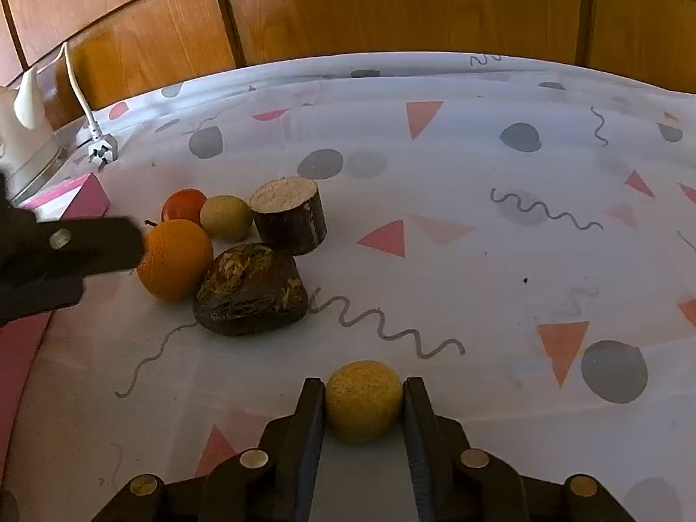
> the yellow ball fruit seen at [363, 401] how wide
2.3 centimetres
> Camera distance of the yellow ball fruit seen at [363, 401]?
10.5 centimetres
